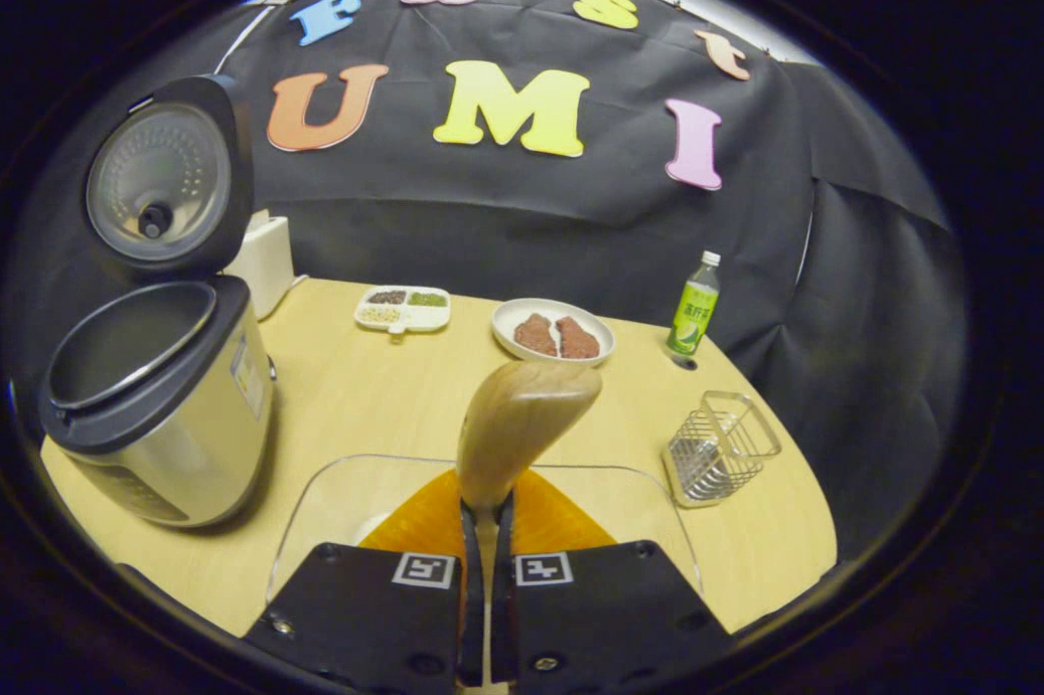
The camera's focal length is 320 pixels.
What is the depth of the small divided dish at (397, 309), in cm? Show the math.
Actual span: about 16.6 cm
Opposite edges: (355, 310), (450, 310)
Span in pixels = 450 - 355 = 95 px
Depth = focal length * actual span / span in pixels = 320 * 16.6 / 95 = 55.9 cm
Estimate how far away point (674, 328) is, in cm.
50.0
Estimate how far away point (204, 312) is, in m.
0.17
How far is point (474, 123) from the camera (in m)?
0.57
